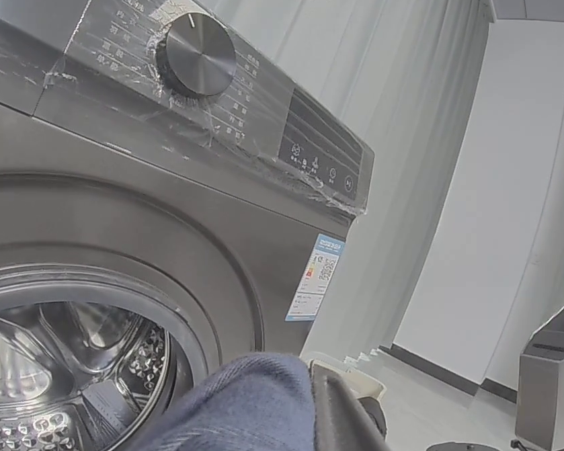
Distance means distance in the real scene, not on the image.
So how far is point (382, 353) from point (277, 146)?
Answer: 2.43 m.
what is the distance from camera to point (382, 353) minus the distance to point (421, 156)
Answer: 0.54 m.
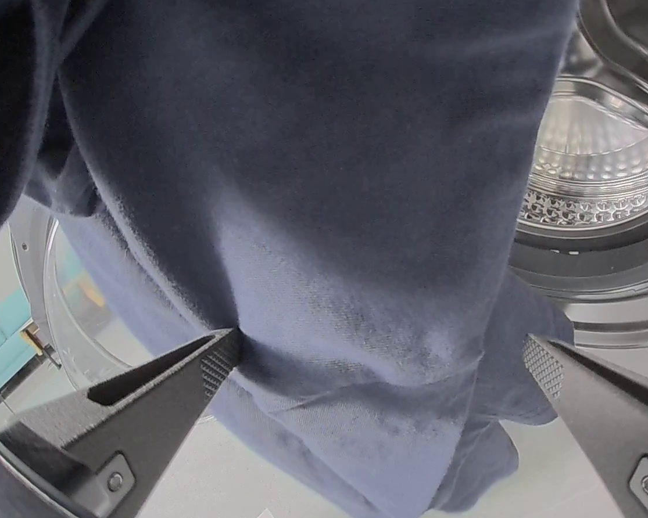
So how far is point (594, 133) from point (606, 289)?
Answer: 0.29 m.
